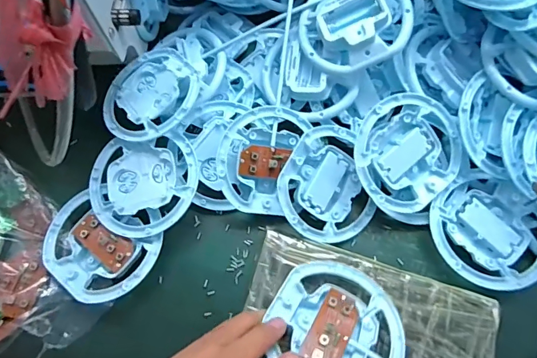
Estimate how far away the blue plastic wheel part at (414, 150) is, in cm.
37.6
